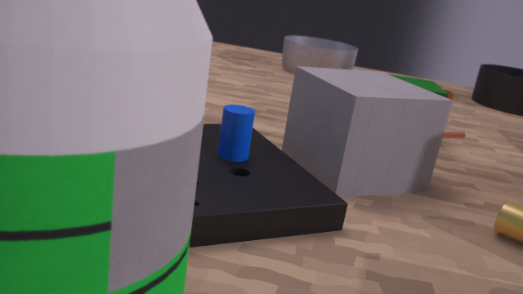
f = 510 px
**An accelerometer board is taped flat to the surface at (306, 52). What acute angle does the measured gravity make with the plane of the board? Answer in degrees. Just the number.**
1

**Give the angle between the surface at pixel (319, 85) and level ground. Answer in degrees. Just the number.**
90

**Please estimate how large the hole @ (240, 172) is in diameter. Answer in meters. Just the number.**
0.011

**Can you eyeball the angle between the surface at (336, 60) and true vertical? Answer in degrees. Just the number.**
2

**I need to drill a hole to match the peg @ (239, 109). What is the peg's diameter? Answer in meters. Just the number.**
0.018

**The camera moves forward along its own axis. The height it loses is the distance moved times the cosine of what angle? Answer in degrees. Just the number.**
71

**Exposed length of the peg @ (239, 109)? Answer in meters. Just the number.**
0.029

